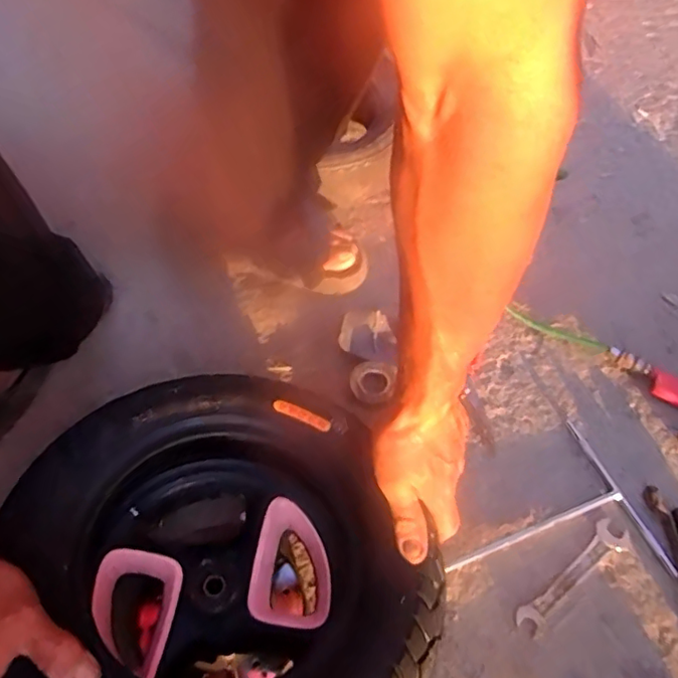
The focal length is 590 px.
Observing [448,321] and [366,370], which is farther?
[366,370]

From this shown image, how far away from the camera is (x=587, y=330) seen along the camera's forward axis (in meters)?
0.786

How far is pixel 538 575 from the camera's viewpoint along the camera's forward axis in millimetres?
591

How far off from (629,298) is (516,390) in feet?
0.852

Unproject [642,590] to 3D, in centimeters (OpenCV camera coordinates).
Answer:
(30.1, 25.0, 58.9)

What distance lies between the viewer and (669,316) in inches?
32.57

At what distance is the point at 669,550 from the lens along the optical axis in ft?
1.994

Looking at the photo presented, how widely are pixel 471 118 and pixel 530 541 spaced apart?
486 mm

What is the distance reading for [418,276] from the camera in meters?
0.338

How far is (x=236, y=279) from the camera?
2.563 ft

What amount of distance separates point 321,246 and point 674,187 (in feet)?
2.095

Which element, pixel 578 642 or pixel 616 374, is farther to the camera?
pixel 616 374

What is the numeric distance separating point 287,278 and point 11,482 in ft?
1.274

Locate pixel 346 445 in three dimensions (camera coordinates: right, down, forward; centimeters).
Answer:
(0.7, 9.4, 52.6)

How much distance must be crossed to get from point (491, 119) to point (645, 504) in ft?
1.782

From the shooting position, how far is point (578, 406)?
0.710 metres

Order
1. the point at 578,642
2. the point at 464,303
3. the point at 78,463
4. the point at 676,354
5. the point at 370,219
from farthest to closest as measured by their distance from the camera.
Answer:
the point at 370,219
the point at 676,354
the point at 578,642
the point at 78,463
the point at 464,303

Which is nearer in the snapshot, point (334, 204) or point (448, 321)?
point (448, 321)

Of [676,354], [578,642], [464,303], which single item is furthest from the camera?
[676,354]

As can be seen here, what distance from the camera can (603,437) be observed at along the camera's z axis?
68.6 cm

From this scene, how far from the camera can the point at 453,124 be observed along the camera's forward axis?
26.5 centimetres

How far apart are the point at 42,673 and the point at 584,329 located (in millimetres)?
695

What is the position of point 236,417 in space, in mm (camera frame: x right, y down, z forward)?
(-90, 70, 527)
